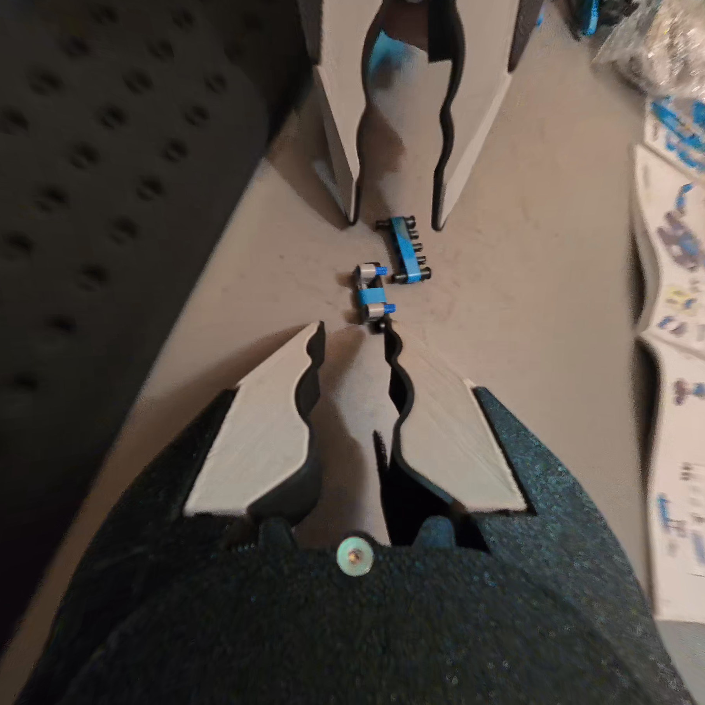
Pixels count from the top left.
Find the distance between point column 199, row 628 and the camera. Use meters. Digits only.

0.04

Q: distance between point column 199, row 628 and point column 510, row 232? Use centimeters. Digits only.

25

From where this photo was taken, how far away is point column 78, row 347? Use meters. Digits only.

0.11

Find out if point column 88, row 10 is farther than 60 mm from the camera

yes

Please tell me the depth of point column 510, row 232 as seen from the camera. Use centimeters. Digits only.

21

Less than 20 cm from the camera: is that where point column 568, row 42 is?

no

